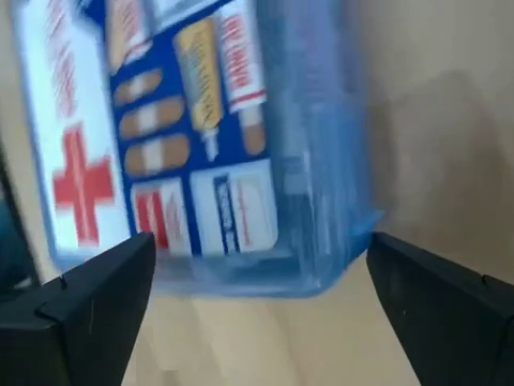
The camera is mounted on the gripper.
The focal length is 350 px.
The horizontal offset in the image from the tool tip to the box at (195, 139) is 22 millimeters left.
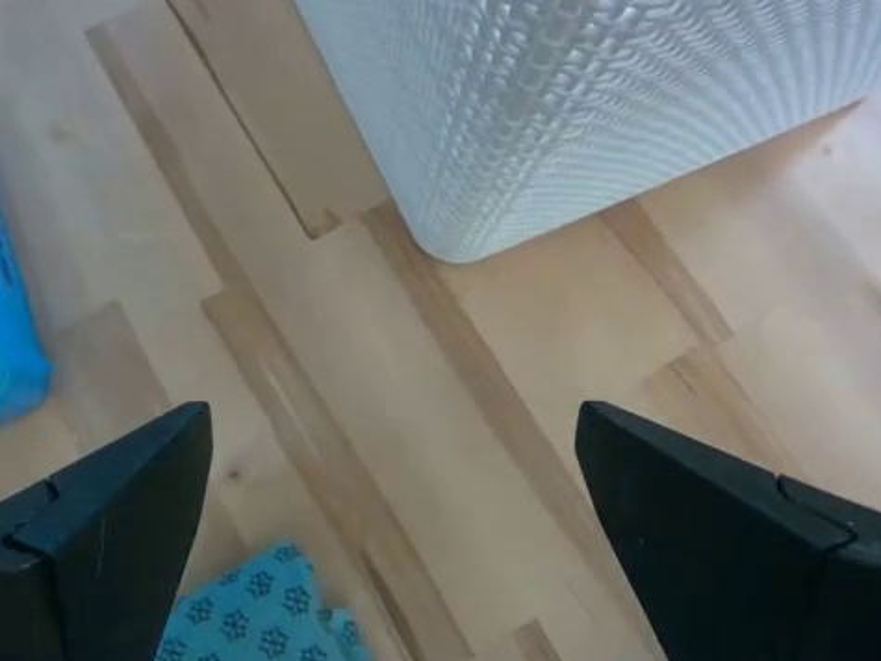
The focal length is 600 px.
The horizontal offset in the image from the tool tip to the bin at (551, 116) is 33 millimeters right.
